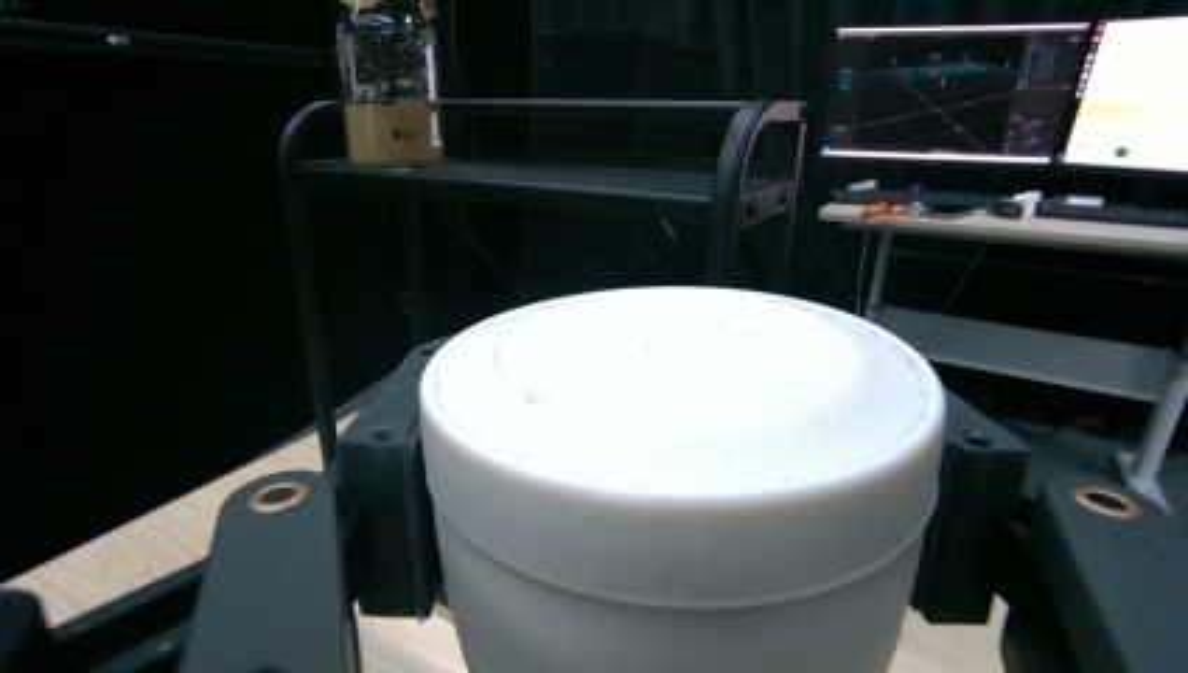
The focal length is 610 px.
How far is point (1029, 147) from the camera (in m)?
1.623
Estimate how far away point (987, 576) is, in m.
0.077
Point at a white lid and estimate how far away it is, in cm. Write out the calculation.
Location: (679, 422)
Edge pixels: (427, 445), (940, 445)
Span in pixels = 940 − 427 = 513 px
Real span ≈ 5.4 cm
Depth = focal length × real span ÷ span in pixels = 610 × 5.4 ÷ 513 = 6.4 cm
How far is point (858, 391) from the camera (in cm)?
6.9
